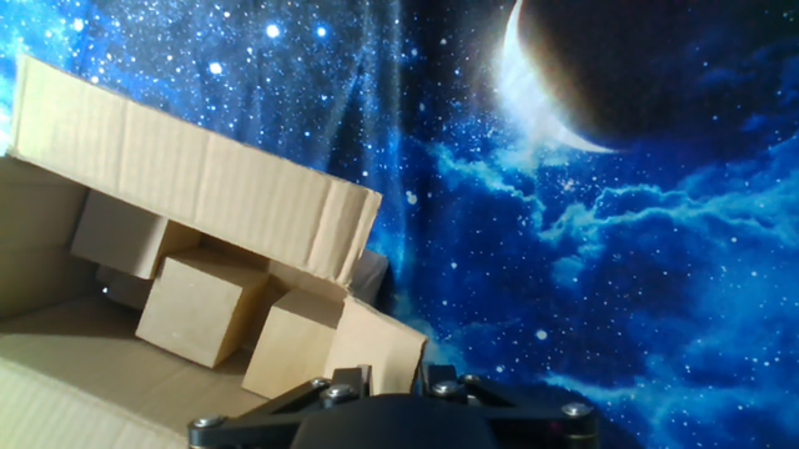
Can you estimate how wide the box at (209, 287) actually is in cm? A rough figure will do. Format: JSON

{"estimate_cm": 7}

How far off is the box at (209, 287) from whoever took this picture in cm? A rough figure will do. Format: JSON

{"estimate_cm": 38}

